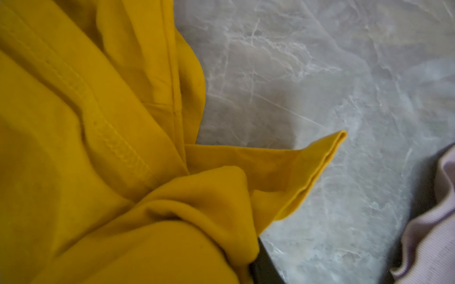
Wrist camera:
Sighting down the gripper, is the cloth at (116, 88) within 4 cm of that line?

no

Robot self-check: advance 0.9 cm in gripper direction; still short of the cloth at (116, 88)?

yes

